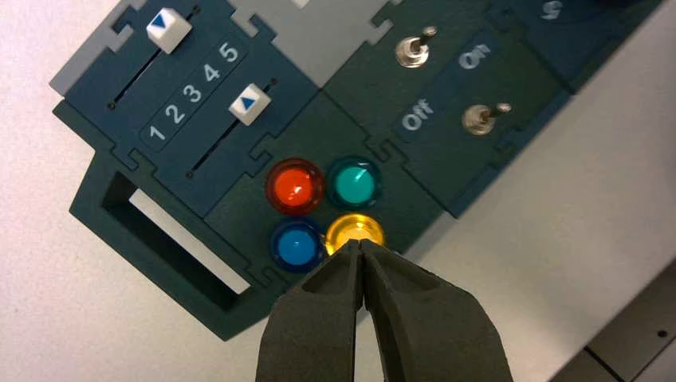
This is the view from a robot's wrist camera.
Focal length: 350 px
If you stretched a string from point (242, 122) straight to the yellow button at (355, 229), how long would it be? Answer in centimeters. 8.6cm
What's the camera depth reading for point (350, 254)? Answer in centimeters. 12.0cm
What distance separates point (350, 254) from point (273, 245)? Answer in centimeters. 8.3cm
